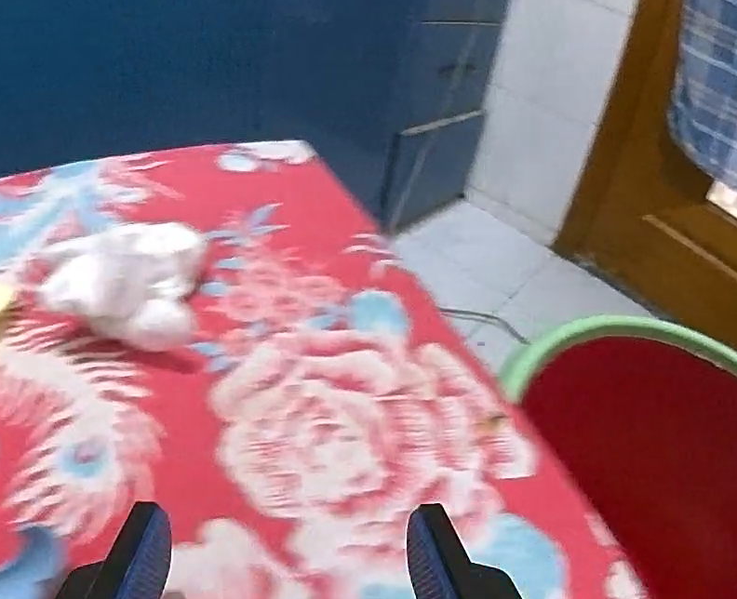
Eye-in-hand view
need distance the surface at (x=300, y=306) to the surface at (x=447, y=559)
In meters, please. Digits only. 0.173
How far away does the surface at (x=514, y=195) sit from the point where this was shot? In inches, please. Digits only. 58.2
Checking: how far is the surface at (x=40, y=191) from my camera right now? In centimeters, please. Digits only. 30.2
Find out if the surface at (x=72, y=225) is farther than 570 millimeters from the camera no
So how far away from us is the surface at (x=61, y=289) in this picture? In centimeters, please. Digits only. 18.9
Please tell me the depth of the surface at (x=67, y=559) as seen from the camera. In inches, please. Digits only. 5.7
